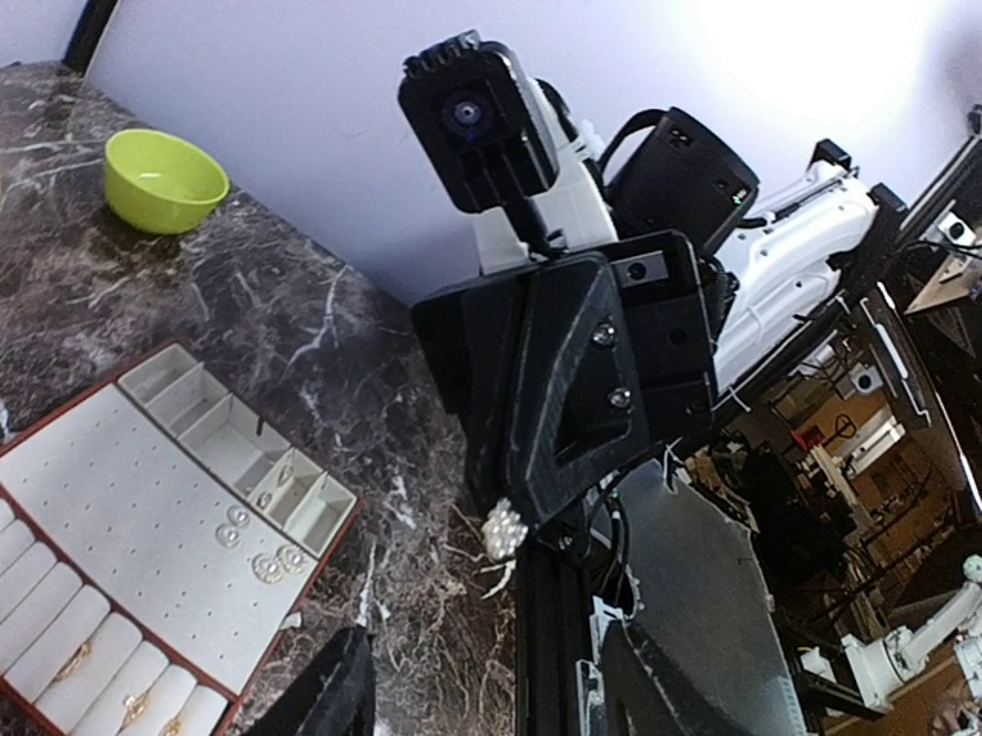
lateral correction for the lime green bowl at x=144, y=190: left
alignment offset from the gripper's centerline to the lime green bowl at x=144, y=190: left 24 centimeters, up 8 centimeters
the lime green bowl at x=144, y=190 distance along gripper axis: 27 centimeters
